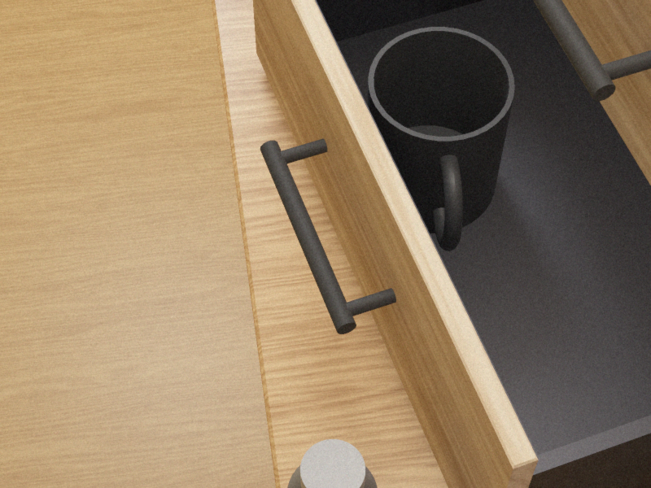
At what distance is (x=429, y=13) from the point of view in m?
0.861

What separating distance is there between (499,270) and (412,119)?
0.113m

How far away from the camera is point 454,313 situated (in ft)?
1.956

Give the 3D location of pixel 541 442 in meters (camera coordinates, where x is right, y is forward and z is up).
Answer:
(0.117, 0.700, -0.108)

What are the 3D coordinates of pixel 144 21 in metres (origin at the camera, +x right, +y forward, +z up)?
(-0.281, 2.000, 0.345)

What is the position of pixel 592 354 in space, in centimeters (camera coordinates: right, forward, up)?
(15.1, 72.9, -6.2)

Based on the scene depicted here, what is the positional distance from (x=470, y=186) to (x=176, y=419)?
0.982 metres

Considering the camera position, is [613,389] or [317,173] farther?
[317,173]

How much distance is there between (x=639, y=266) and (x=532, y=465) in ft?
0.768

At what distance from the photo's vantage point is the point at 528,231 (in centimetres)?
77.2

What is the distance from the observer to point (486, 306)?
745 mm

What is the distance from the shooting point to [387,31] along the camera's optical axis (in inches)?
33.69

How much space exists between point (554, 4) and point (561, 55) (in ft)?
0.864

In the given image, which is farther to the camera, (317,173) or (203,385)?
(203,385)

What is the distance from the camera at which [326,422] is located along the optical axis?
719 mm

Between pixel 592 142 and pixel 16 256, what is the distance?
3.725 feet

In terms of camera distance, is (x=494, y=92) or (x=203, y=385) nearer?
(x=494, y=92)

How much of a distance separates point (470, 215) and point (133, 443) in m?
0.960

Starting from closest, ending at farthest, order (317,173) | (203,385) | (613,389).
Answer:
(613,389)
(317,173)
(203,385)

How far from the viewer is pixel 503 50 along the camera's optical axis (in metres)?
0.847

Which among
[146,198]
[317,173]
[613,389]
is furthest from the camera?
[146,198]

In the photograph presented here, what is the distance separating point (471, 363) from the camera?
583 mm

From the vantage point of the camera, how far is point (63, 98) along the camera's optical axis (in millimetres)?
1920
